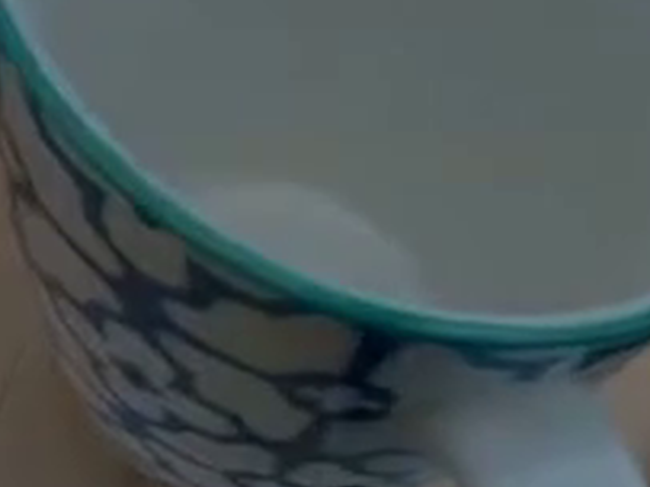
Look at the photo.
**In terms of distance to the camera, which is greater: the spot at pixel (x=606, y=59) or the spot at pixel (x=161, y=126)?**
The spot at pixel (x=161, y=126)

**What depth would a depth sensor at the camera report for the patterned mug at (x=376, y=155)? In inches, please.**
6.2in

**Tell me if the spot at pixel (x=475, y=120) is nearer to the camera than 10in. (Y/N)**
Y

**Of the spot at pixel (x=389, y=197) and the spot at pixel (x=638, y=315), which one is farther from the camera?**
The spot at pixel (x=389, y=197)

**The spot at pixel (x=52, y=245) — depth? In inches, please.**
3.9in

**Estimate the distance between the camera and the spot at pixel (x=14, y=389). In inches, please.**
7.1in

